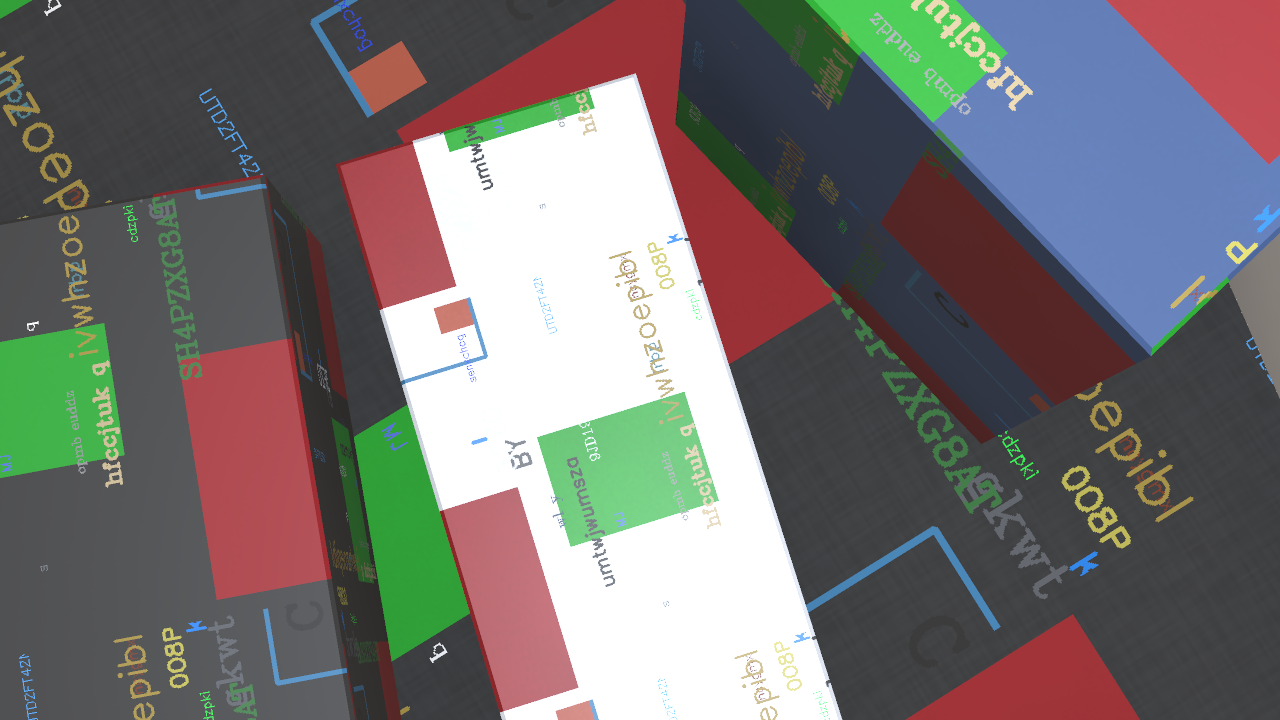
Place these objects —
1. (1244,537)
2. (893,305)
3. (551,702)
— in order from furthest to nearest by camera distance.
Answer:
(1244,537), (893,305), (551,702)

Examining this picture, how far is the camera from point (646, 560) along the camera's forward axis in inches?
15.23

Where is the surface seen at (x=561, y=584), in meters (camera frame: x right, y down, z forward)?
(-0.015, 0.042, 0.386)

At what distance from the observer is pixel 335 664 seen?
1.263 feet

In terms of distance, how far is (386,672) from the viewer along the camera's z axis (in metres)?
0.445

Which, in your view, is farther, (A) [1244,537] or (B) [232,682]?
(A) [1244,537]

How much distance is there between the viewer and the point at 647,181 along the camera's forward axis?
1.299 ft

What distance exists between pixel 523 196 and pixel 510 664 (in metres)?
0.089

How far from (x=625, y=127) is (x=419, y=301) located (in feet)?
0.170

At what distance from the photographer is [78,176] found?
0.473m

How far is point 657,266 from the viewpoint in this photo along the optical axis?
0.394 m

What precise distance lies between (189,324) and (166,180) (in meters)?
0.090

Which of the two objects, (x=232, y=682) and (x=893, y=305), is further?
(x=893, y=305)

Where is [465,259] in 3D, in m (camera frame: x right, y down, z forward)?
(-0.033, -0.019, 0.394)

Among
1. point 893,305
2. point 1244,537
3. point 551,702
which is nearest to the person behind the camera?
point 551,702

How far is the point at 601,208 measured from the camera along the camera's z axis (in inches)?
15.57

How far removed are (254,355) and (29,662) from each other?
70 mm

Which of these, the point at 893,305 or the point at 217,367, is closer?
the point at 217,367

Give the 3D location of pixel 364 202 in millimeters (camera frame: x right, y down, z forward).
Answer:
(-53, -30, 395)

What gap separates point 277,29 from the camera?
47.8 cm

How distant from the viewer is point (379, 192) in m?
0.396

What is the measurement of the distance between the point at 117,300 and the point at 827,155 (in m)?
0.137

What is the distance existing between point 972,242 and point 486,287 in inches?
3.82
